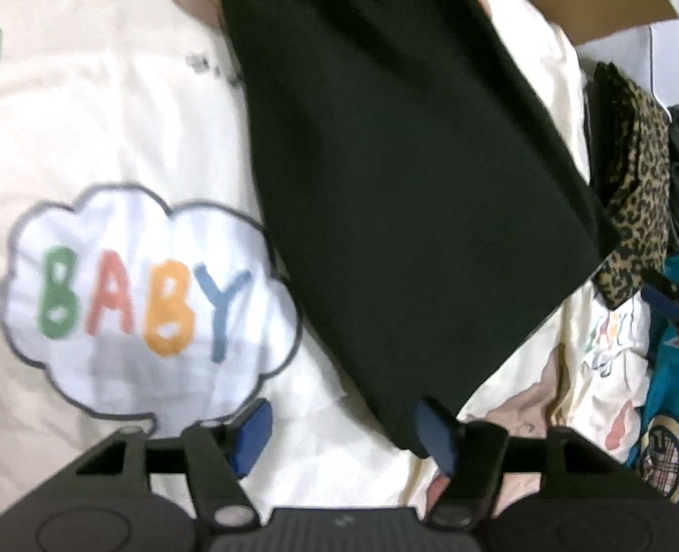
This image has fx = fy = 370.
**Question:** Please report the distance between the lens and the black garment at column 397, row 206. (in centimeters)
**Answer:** ~24.9 centimeters.

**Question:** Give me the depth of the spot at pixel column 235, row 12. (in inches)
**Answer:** ~7.8 inches.

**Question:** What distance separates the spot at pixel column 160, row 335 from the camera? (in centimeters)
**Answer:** ~19.3 centimeters.

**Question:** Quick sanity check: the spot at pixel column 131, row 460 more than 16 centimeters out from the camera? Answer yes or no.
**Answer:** No.

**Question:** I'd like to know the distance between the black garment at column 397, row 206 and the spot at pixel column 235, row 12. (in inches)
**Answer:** ~7.0 inches.

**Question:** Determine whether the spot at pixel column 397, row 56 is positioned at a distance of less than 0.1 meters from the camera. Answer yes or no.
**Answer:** No.

